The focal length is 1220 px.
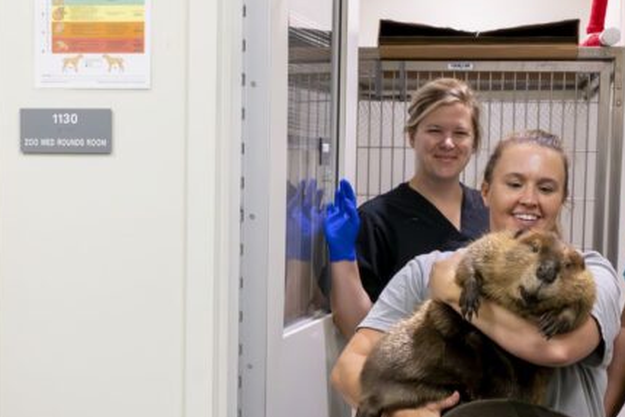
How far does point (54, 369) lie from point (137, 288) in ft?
0.72

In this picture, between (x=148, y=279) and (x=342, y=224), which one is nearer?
(x=148, y=279)

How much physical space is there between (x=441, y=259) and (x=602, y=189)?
1.65 meters

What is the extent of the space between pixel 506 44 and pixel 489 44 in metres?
0.05

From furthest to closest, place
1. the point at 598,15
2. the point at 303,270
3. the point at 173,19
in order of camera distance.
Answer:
the point at 598,15 → the point at 303,270 → the point at 173,19

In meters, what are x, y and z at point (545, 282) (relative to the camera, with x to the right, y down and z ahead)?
(0.42, 0.14, 2.25)

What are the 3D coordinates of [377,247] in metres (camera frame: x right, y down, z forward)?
(0.16, 0.10, 3.12)

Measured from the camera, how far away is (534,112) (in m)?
4.07

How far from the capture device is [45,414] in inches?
87.5

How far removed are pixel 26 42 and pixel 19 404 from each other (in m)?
0.66

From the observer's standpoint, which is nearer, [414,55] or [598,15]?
[414,55]

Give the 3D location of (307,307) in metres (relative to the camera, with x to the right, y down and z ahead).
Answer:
(-0.01, 0.24, 2.92)

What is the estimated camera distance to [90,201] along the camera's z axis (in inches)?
87.4

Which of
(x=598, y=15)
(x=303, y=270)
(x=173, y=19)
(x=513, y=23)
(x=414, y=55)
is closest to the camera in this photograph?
(x=173, y=19)

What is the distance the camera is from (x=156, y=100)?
2.20 metres

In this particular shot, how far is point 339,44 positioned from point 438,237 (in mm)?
581

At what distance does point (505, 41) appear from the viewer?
4009mm

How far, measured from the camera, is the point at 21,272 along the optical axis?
2234mm

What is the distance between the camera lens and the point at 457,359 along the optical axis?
2387mm

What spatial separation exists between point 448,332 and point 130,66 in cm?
79

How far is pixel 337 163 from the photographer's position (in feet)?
10.6

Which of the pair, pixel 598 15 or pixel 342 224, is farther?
pixel 598 15

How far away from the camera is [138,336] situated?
7.23 feet
